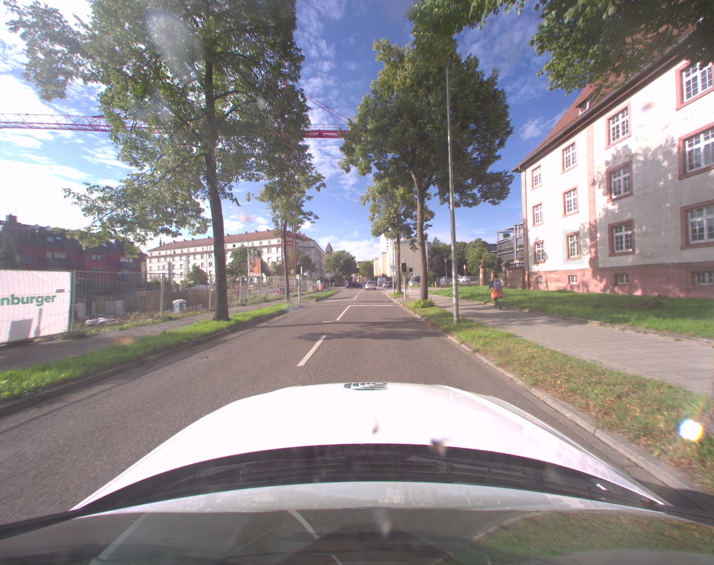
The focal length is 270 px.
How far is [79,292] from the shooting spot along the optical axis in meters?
8.08

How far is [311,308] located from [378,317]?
7599 millimetres

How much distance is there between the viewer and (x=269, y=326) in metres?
10.6

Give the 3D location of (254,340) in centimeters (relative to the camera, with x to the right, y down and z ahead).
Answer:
(-318, 172, 787)

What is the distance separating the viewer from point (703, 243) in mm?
12108

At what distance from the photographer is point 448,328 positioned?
8.09m

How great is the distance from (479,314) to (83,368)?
12.0 m

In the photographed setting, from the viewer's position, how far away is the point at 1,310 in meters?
6.28

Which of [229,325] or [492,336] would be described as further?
[229,325]

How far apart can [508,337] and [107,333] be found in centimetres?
1223

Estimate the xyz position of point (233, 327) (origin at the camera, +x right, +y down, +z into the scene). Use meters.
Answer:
(-4.64, 1.64, 9.65)

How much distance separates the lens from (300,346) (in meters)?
6.74

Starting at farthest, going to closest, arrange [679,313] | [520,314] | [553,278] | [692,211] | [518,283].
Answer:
[518,283]
[553,278]
[692,211]
[520,314]
[679,313]

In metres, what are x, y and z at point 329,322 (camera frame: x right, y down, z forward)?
(-1.30, 1.64, 10.81)

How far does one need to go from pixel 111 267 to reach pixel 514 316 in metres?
76.0

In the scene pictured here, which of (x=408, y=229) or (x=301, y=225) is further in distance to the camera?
(x=408, y=229)

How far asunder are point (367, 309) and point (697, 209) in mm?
16441

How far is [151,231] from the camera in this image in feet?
25.8

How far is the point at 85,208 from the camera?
7.30 m

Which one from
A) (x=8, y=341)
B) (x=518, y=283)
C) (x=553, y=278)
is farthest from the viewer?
(x=518, y=283)

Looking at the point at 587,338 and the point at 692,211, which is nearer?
the point at 587,338

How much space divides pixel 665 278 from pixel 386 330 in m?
15.6

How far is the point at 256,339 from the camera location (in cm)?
801
